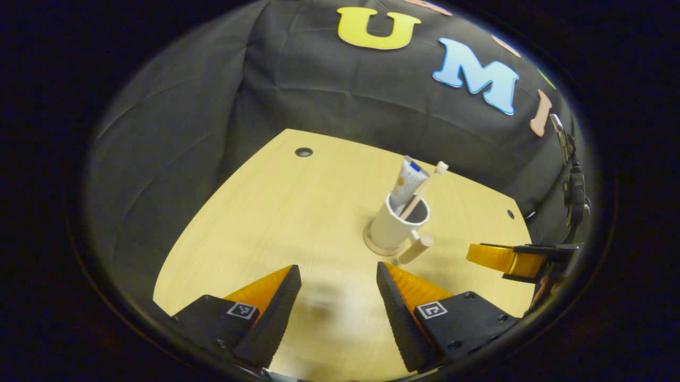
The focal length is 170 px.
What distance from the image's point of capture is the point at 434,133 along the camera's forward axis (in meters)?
0.60

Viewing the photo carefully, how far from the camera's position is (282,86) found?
59.6 centimetres

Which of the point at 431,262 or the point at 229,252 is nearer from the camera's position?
the point at 229,252

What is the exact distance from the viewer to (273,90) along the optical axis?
2.014 ft

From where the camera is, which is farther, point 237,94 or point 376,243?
point 237,94

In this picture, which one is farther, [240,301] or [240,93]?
[240,93]

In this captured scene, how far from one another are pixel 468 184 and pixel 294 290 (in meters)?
0.75

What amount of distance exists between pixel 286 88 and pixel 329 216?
27.42 inches

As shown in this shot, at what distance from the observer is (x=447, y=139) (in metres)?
0.59

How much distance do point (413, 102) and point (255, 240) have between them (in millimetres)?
737

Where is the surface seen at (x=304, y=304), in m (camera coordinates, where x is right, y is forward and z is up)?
(-0.053, 0.190, -0.185)

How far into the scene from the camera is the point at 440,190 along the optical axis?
1.587 ft

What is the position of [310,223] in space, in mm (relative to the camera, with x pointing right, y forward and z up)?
(-56, 306, -64)

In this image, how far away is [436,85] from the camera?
1.494ft

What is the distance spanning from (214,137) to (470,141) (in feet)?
4.04

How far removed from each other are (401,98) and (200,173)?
3.393 ft

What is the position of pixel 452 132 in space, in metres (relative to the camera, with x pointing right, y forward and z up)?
(0.478, 0.558, 0.295)

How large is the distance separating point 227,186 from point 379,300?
1.323ft

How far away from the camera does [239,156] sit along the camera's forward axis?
89.0 cm

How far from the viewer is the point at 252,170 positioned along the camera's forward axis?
0.38 metres

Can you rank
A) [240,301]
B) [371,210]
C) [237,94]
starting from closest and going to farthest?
[240,301] < [371,210] < [237,94]

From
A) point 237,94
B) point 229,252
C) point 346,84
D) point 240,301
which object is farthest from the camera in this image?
point 237,94

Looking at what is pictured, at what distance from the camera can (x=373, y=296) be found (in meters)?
0.22
